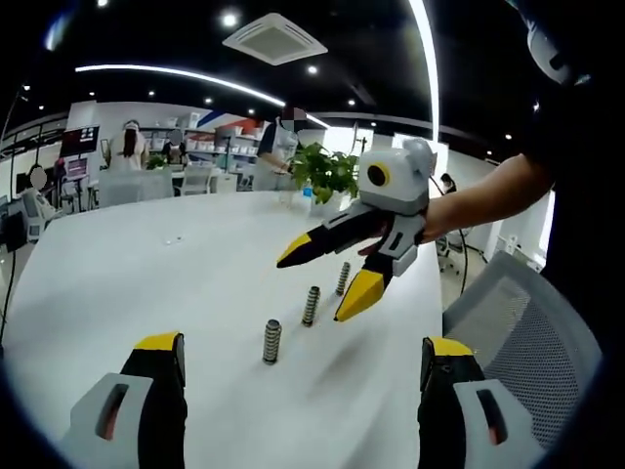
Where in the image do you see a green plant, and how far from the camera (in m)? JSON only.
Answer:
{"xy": [326, 171], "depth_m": 0.856}

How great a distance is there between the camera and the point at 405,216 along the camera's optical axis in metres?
0.202

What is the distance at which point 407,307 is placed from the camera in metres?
0.330

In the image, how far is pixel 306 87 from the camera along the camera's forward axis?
3.661m

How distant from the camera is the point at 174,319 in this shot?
0.215m

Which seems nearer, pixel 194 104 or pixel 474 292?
pixel 474 292

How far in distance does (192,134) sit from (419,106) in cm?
519.5

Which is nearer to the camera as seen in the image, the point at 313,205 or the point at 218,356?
the point at 218,356

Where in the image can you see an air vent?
(274, 40)

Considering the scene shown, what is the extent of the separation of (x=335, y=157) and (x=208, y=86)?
478.4 cm

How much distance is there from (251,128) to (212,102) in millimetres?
1360

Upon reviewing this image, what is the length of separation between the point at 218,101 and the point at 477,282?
5755 mm

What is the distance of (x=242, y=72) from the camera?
3.057 metres

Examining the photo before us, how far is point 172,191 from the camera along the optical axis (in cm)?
99.1

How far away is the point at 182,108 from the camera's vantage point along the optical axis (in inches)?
134.62

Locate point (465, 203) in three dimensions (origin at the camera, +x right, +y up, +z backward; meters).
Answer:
(0.212, 0.052, -0.213)

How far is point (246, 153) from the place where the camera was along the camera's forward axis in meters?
4.836

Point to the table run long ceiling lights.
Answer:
[424, 59]

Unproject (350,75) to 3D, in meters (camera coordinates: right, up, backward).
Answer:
(0.800, 3.164, -2.886)
